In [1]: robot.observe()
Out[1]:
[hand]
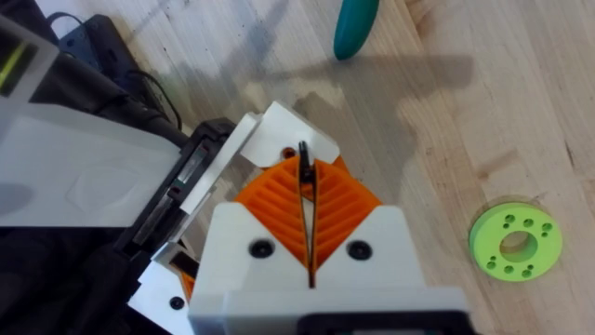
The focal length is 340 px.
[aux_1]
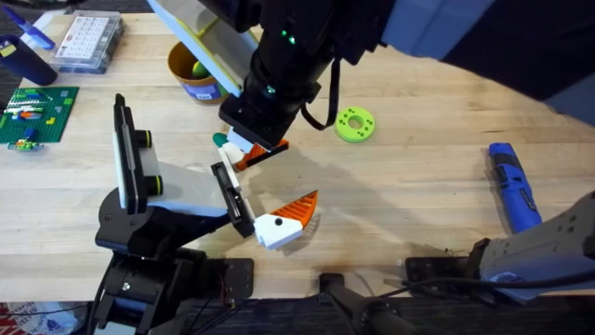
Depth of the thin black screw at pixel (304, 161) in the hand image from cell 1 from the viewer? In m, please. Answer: 0.187 m
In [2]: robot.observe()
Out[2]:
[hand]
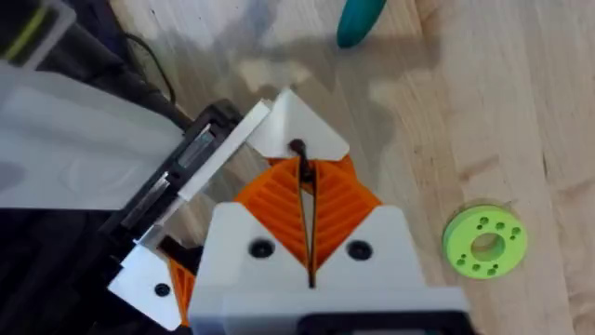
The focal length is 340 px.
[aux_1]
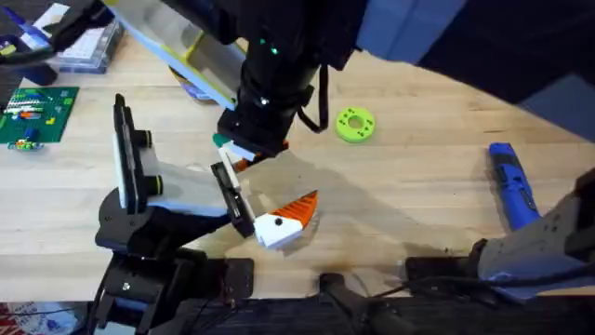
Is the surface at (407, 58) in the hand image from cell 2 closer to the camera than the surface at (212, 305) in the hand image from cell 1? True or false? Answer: False
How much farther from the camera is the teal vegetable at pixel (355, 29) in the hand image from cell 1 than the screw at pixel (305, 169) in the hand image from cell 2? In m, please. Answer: 0.141 m
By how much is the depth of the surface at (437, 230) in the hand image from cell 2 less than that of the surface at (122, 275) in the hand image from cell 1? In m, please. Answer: 0.973 m
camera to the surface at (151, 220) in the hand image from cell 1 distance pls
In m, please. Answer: 0.211 m
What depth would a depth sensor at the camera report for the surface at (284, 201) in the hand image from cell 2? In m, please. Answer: 0.164 m
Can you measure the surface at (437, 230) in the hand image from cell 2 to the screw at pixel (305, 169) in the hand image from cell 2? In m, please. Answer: 0.282 m
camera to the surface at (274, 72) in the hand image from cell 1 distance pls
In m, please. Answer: 0.370 m
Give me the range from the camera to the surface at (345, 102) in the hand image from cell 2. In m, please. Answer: 0.365 m
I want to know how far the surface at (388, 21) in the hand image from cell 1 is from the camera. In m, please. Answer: 0.344 m
